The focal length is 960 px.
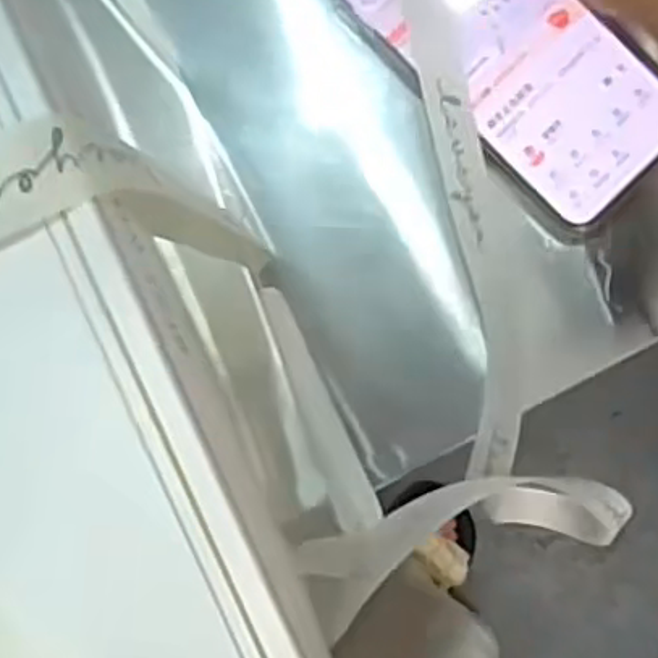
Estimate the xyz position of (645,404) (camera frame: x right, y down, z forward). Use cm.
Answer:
(40.7, 9.7, 122.6)

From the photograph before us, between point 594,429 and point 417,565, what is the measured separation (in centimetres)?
29.6

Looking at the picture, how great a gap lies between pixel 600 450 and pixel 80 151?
1133 mm

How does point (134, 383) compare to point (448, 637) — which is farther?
point (448, 637)

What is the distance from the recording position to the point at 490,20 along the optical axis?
1.387 feet

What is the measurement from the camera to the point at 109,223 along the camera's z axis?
208mm

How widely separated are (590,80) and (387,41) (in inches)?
3.59

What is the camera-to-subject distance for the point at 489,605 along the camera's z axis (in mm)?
1305

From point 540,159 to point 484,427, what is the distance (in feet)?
0.40

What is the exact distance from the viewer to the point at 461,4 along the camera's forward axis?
422 mm

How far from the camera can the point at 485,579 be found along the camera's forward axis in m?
1.32

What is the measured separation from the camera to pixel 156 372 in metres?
0.20

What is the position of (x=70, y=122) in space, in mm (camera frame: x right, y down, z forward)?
(-55, -44, 207)

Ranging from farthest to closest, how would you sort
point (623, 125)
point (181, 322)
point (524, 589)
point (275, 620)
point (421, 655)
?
point (524, 589), point (421, 655), point (623, 125), point (181, 322), point (275, 620)

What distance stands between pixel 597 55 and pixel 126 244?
0.925 feet

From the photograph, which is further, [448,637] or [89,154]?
[448,637]

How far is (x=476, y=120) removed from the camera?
0.42m

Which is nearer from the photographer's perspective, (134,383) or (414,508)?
(134,383)

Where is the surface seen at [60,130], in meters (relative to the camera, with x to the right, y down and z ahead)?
(-0.057, -0.042, 0.205)

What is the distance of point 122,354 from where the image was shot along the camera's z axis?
0.20 metres

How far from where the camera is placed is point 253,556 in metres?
0.20

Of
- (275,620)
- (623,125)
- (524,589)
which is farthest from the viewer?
(524,589)

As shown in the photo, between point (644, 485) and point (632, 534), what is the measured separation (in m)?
0.07
